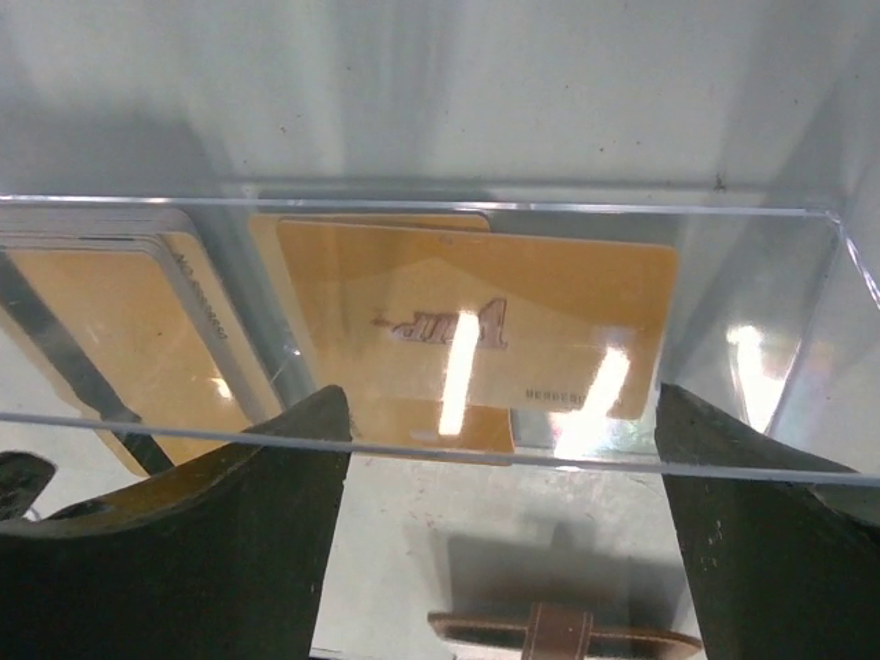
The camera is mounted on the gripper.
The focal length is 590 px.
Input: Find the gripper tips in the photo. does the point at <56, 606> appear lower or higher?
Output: lower
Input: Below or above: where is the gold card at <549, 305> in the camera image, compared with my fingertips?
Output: above
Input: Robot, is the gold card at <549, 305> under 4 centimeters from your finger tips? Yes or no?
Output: yes
